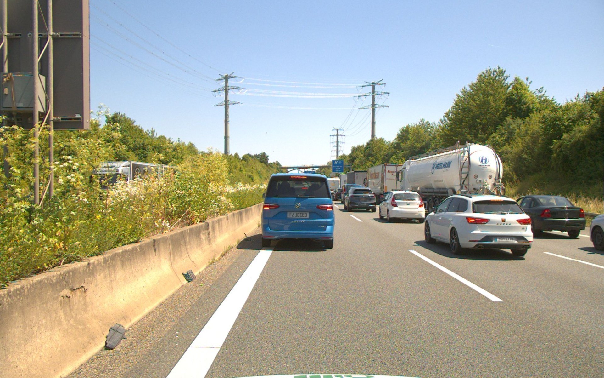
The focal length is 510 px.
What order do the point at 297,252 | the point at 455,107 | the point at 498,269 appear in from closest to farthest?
the point at 498,269, the point at 297,252, the point at 455,107

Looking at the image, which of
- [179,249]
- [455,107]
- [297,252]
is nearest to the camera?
[179,249]

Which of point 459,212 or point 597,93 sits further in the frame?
point 597,93

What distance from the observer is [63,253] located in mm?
4712

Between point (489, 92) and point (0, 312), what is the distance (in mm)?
61926

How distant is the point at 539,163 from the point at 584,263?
1518 inches

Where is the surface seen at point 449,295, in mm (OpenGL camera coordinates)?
(2087, -1534, -7447)

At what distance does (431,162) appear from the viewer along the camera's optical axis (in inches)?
1204

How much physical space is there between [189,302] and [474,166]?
20575 mm

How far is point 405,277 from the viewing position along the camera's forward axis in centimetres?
893

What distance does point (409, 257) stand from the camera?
1174 centimetres

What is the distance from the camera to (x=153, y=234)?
7712mm

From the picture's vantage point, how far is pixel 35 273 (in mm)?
4062

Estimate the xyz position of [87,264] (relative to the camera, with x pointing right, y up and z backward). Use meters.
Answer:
(-2.09, -0.71, -4.84)

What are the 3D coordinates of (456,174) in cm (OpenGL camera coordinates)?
(749, 57, -2547)

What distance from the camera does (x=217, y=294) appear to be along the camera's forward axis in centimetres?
735

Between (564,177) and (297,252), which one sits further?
(564,177)

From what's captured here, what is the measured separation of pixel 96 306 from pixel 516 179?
48.7 m

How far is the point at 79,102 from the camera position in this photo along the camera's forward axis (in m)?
5.99

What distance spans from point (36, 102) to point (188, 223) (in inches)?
177

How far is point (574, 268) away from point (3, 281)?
1017 cm

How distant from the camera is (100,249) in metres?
5.39

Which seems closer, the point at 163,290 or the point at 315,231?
the point at 163,290
